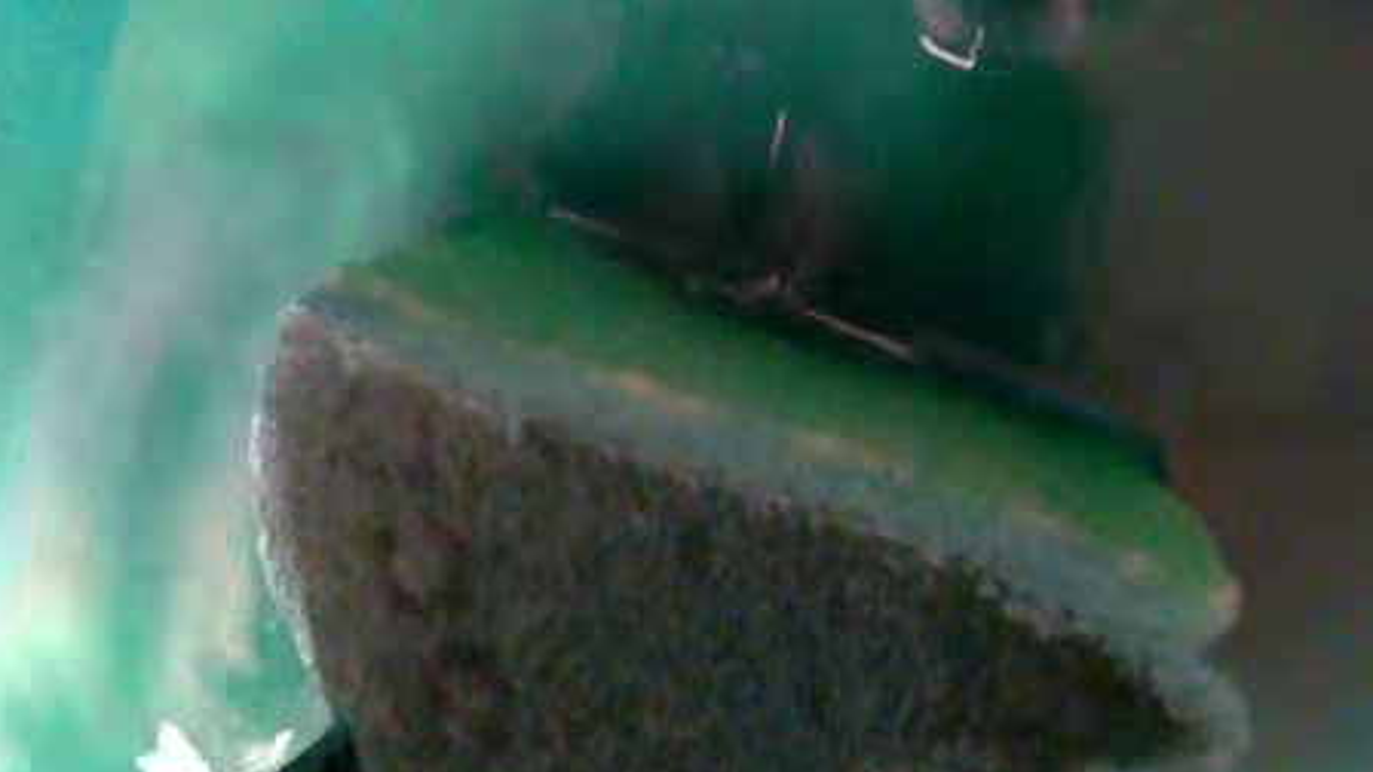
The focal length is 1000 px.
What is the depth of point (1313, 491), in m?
0.082
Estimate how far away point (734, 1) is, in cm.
7.7
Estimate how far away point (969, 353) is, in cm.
8.2
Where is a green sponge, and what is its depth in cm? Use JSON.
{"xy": [746, 605], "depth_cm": 6.5}
